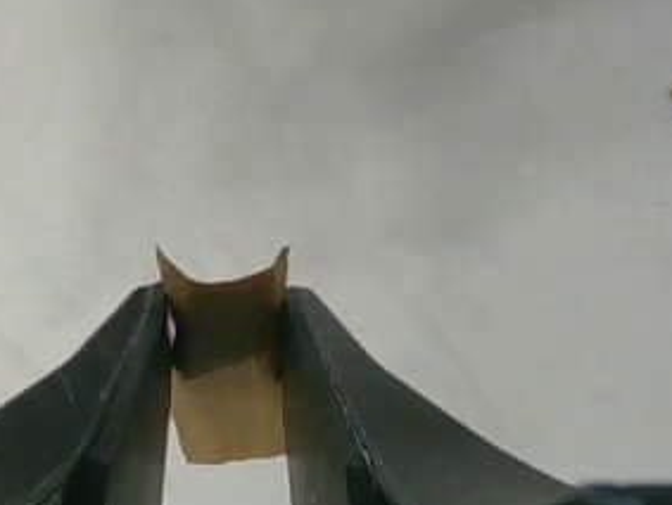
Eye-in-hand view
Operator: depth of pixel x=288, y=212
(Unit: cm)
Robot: 20.6 cm.
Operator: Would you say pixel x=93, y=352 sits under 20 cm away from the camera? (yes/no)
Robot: Yes.
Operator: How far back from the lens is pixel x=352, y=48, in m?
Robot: 0.177 m.
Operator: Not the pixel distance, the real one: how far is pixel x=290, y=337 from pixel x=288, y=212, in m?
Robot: 0.069 m.
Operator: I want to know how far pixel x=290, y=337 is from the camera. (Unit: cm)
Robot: 14.0 cm.
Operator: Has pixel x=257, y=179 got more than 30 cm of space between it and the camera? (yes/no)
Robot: No.
